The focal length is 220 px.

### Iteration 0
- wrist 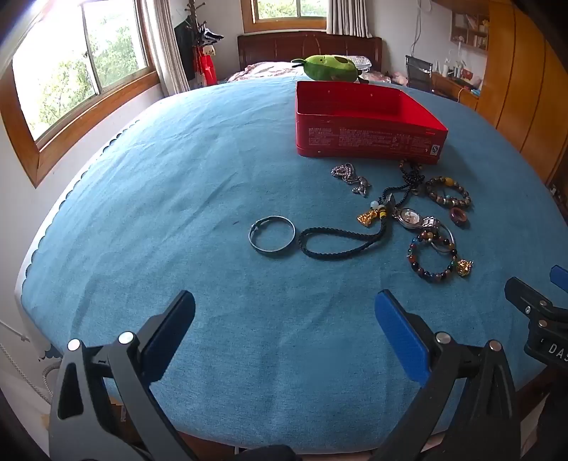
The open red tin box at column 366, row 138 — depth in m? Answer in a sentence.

The depth is 0.278 m.

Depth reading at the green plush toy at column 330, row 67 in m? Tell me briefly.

About 0.535 m.

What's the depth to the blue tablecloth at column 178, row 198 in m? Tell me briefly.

Depth: 0.273 m.


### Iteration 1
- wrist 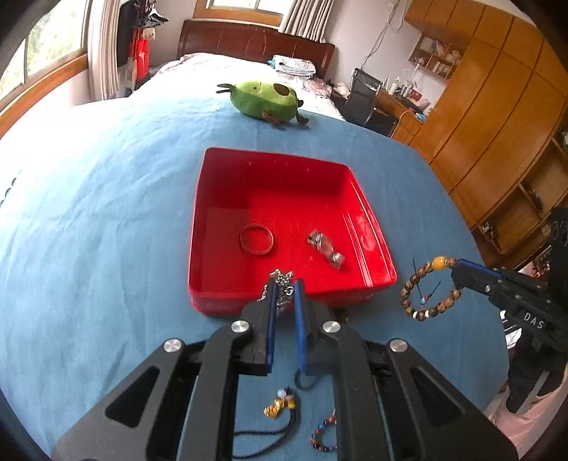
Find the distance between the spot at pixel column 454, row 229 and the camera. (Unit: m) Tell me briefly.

Roughly 0.496 m from the viewpoint.


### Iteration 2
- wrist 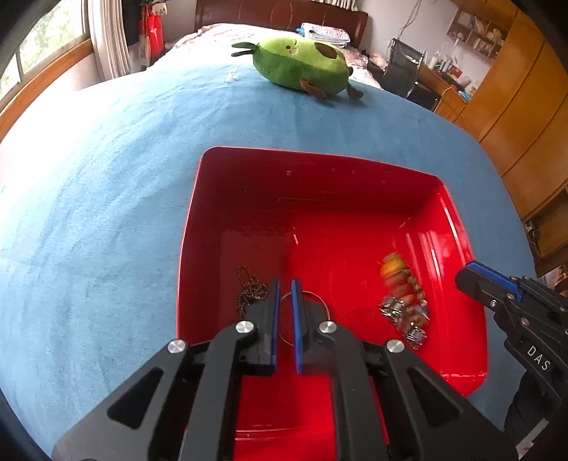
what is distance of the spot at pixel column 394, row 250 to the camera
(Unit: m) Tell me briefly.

Estimated at 0.219 m.

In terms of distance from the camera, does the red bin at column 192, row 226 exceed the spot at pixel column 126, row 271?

no

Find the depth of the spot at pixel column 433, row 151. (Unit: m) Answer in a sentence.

I'd say 0.341 m.

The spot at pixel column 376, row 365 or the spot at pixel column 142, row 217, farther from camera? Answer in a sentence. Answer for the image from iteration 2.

The spot at pixel column 142, row 217 is farther.


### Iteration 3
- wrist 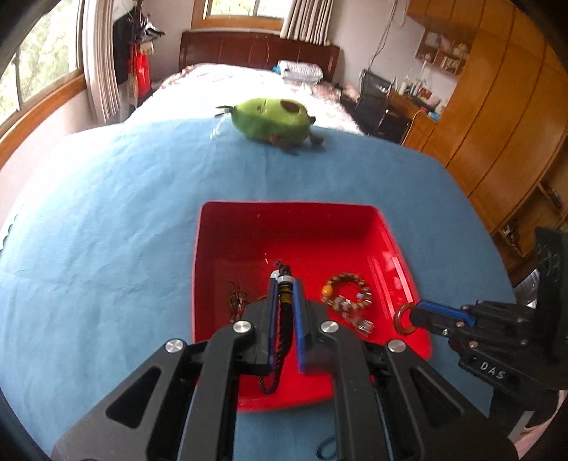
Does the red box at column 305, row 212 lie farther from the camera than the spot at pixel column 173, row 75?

no

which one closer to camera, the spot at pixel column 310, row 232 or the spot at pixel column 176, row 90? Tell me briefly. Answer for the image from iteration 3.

Closer: the spot at pixel column 310, row 232

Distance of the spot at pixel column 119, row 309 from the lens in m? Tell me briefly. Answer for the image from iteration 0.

Maybe 0.179 m.

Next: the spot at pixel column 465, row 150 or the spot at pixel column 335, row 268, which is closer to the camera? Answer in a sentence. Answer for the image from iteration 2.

The spot at pixel column 335, row 268 is closer.

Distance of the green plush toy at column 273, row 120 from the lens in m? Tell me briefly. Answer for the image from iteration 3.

0.409 m or so.

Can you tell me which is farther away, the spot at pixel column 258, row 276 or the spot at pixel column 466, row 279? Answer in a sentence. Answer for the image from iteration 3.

The farther one is the spot at pixel column 466, row 279.

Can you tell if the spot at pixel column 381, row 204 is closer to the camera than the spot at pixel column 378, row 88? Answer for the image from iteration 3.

yes

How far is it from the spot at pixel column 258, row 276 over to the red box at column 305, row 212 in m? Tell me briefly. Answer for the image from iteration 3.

About 0.104 m.

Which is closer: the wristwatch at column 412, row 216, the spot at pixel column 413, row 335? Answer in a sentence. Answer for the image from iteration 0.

The spot at pixel column 413, row 335 is in front.

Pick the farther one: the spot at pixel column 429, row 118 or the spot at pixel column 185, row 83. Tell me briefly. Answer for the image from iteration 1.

The spot at pixel column 429, row 118, by depth.

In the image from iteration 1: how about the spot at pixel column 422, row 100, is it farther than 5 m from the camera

no

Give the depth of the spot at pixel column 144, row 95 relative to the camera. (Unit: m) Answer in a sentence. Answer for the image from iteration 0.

It's about 1.277 m away.

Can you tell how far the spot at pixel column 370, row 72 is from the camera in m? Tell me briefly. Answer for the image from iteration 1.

About 2.175 m from the camera.

